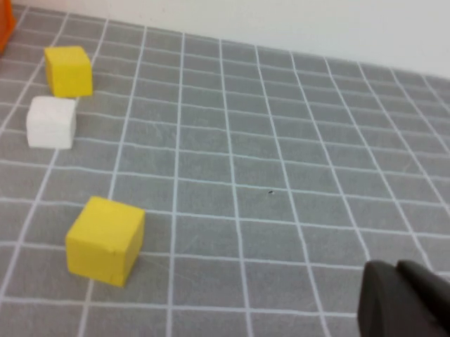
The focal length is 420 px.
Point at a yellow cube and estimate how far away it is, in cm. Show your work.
Location: (103, 239)
Endpoints: (92, 278), (115, 202)
Span in pixels = √((115 - 92)² + (278 - 202)²) = 79 px
Real span ≈ 4.8 cm
Depth = focal length × real span / span in pixels = 420 × 4.8 / 79 = 25.5 cm
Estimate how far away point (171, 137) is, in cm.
38.7
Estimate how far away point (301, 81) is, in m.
0.531
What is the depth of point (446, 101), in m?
0.567
